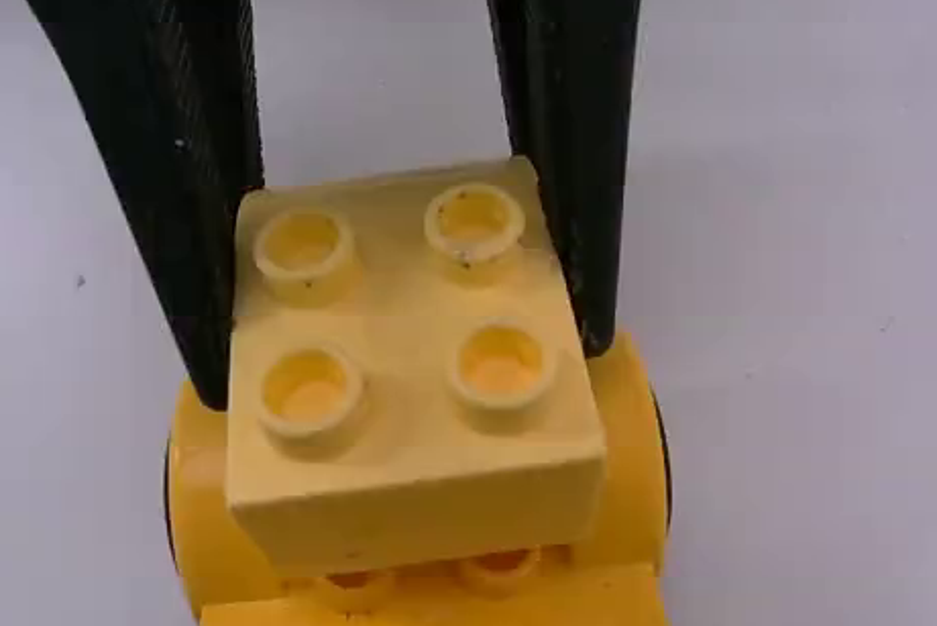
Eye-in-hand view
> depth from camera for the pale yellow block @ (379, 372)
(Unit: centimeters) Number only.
7.4
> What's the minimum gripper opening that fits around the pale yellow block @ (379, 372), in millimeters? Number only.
32
